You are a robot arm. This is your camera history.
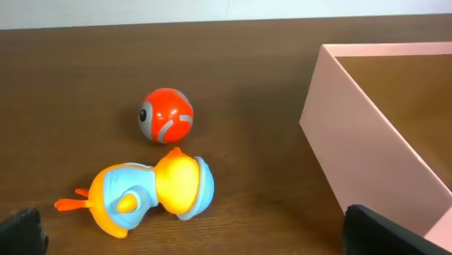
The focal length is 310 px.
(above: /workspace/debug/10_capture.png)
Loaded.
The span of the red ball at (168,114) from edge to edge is 5.4 cm.
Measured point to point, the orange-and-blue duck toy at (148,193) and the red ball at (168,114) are 9.2 cm apart.
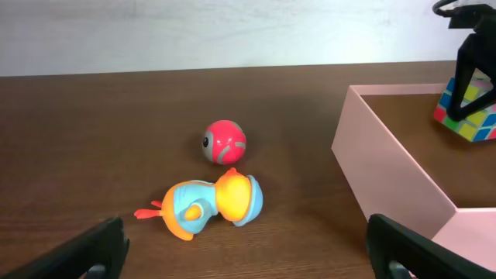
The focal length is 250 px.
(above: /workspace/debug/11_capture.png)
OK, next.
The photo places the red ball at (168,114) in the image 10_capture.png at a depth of 31.0 cm.
